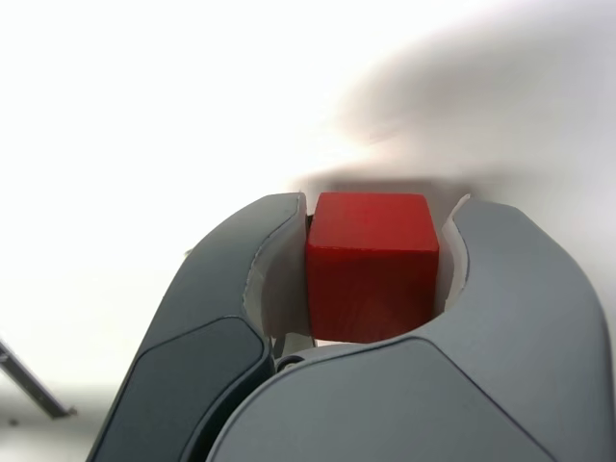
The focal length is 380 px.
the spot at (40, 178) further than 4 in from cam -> Yes.
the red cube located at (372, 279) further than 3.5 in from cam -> Yes.
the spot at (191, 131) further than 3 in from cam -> Yes.
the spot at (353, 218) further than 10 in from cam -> No.
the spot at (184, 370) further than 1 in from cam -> Yes.
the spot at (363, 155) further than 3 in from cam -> Yes.
